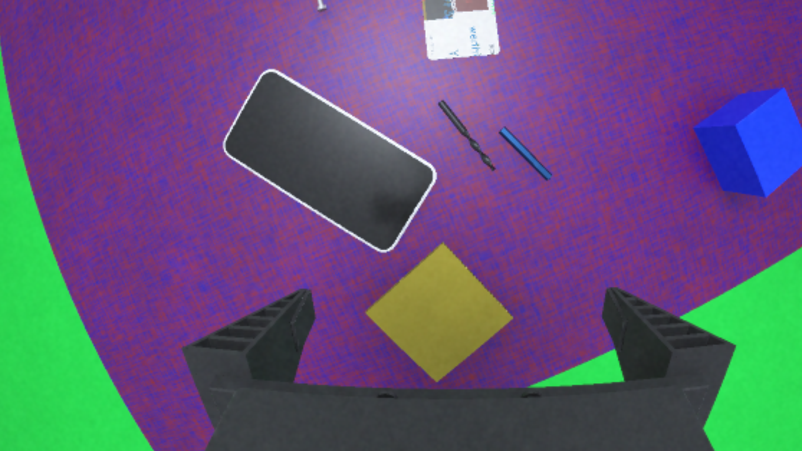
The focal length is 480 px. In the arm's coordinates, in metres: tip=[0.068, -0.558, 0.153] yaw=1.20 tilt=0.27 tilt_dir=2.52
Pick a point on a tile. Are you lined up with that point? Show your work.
Tile: pixel (439, 312)
Where the gripper would land: (440, 223)
Gap right in the picture ≈ -0.003 m
Gap up in the picture ≈ -0.068 m
Picture right, in the arm's axes = (cos(yaw), sin(yaw)) = (cos(1.20), sin(1.20)) = (0.362, 0.932)
Picture up, in the arm's axes = (-sin(yaw), cos(yaw)) = (-0.932, 0.362)
Move = gap right × picture right + gap up × picture up = -0.003 × (0.362, 0.932) + (-0.068) × (-0.932, 0.362) = (0.062, -0.027) m
New position = tip + move = (0.068, -0.558) + (0.062, -0.027) = (0.130, -0.585) m
Length of the move = √(0.062² + (-0.027)²) = 0.068 m
Lined up (within 0.02 m)? 0.068 ≥ 0.02, so no
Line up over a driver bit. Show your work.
Driver bit: pixel (525, 152)
Where the gripper would land: (440, 223)
Gap right in the picture ≈ 0.062 m
Gap up in the picture ≈ 0.052 m
Picture right, in the arm's axes = (cos(yaw), sin(yaw)) = (cos(1.20), sin(1.20)) = (0.362, 0.932)
Picture up, in the arm's axes = (-sin(yaw), cos(yaw)) = (-0.932, 0.362)
Move = gap right × picture right + gap up × picture up = 0.062 × (0.362, 0.932) + 0.052 × (-0.932, 0.362) = (-0.026, 0.077) m
New position = tip + move = (0.068, -0.558) + (-0.026, 0.077) = (0.042, -0.481) m
Length of the move = √((-0.026)² + 0.077²) = 0.081 m
Lined up before moving (within 0.02 m)? 0.081 ≥ 0.02, so no
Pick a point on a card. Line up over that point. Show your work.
Card: pixel (457, 5)
Where the gripper would land: (440, 223)
Gap right in the picture ≈ 0.014 m
Gap up in the picture ≈ 0.166 m
Picture right, in the arm's axes = (cos(yaw), sin(yaw)) = (cos(1.20), sin(1.20)) = (0.362, 0.932)
Picture up, in the arm's axes = (-sin(yaw), cos(yaw)) = (-0.932, 0.362)
Move = gap right × picture right + gap up × picture up = 0.014 × (0.362, 0.932) + 0.166 × (-0.932, 0.362) = (-0.150, 0.073) m
New position = tip + move = (0.068, -0.558) + (-0.150, 0.073) = (-0.082, -0.485) m
Length of the move = √((-0.150)² + 0.073²) = 0.167 m
Lined up before moving (within 0.02 m)? 0.167 ≥ 0.02, so no
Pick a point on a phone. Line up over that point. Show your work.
Phone: pixel (329, 161)
Where the gripper would land: (440, 223)
Gap right in the picture ≈ -0.081 m
Gap up in the picture ≈ 0.048 m
Picture right, in the arm's axes = (cos(yaw), sin(yaw)) = (cos(1.20), sin(1.20)) = (0.362, 0.932)
Picture up, in the arm's axes = (-sin(yaw), cos(yaw)) = (-0.932, 0.362)
Move = gap right × picture right + gap up × picture up = -0.081 × (0.362, 0.932) + 0.048 × (-0.932, 0.362) = (-0.074, -0.058) m
New position = tip + move = (0.068, -0.558) + (-0.074, -0.058) = (-0.006, -0.616) m
Length of the move = √((-0.074)² + (-0.058)²) = 0.094 m
Lined up before moving (within 0.02 m)? 0.094 ≥ 0.02, so no
